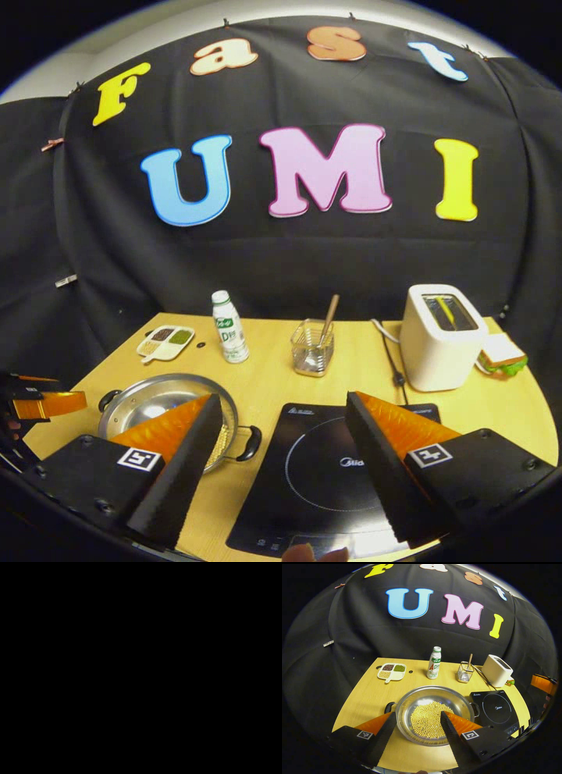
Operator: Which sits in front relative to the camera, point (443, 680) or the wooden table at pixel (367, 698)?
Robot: The wooden table at pixel (367, 698).
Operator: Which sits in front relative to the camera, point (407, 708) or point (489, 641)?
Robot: Point (407, 708).
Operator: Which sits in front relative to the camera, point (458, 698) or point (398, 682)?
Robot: Point (458, 698).
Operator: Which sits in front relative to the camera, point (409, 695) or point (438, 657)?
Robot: Point (409, 695).
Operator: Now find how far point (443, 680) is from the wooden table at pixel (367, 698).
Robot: 421 millimetres.
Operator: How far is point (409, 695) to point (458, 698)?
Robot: 198 millimetres.
